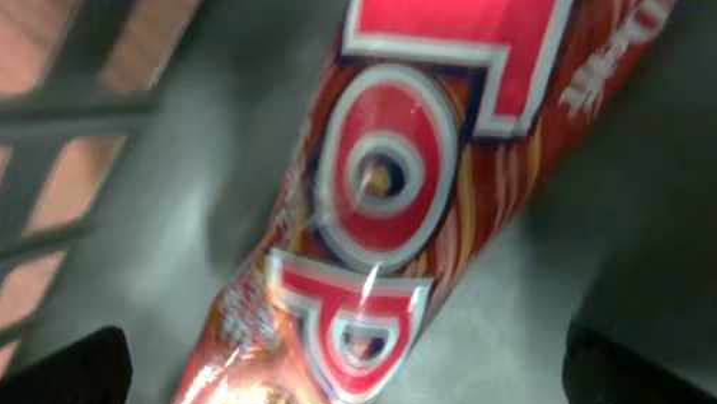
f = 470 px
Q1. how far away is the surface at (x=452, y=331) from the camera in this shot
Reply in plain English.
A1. Estimated at 4.3 inches.

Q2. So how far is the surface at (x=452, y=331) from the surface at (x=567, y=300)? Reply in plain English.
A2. The distance is about 1.0 inches.

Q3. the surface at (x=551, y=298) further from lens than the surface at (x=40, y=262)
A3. no

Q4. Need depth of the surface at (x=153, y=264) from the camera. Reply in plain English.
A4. Somewhere near 5.0 inches.

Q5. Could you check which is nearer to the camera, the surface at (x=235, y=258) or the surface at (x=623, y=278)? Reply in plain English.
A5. the surface at (x=623, y=278)

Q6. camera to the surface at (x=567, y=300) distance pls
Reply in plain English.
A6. The camera is 3.9 inches from the surface at (x=567, y=300).

